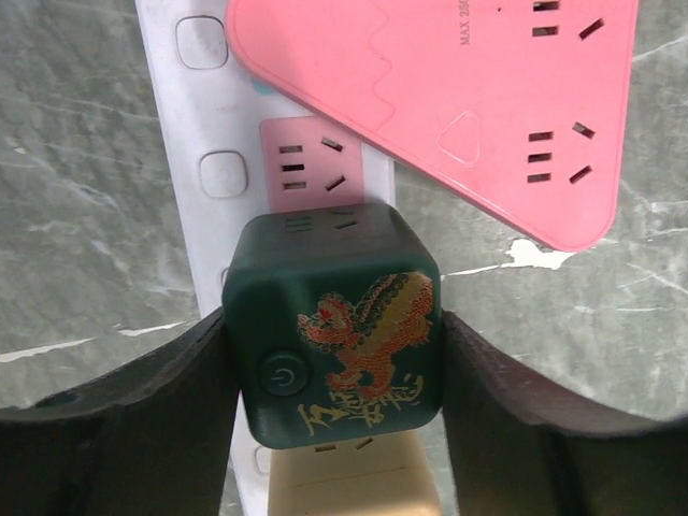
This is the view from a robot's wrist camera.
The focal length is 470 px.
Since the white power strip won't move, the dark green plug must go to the left in the image to meet it.
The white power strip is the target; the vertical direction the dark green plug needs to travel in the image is up.
